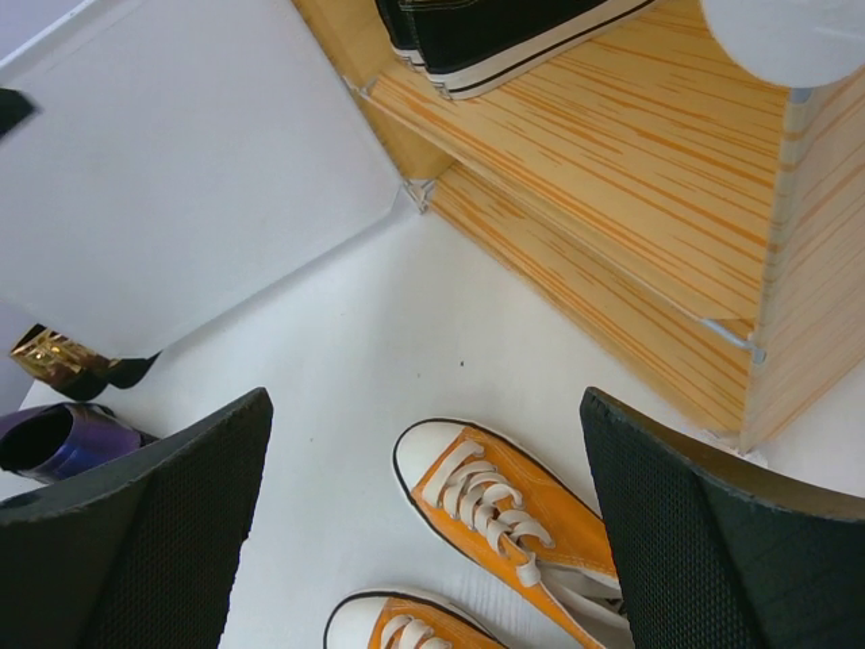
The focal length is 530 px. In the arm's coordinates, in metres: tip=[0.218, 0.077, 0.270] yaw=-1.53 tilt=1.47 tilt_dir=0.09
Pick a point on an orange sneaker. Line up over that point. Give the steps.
Orange sneaker: at (479, 490)
Going straight down, the gripper lands at: (579, 542)
Offset right in the image ≈ -0.059 m
Offset up in the image ≈ 0.038 m
Image right, in the arm's axes = (cos(yaw), sin(yaw)) = (cos(-1.53), sin(-1.53)) = (0.041, -0.999)
Image up, in the arm's axes = (-sin(yaw), cos(yaw)) = (0.999, 0.041)
Move = offset right × image right + offset up × image up = -0.059 × (0.041, -0.999) + 0.038 × (0.999, 0.041) = (0.036, 0.060) m
Goal = tip + move = (0.218, 0.077) + (0.036, 0.060) = (0.254, 0.137) m
Distance to move = √(0.036² + 0.060²) = 0.070 m
Lined up to begin with (within 0.02 m)? 0.070 ≥ 0.02, so no
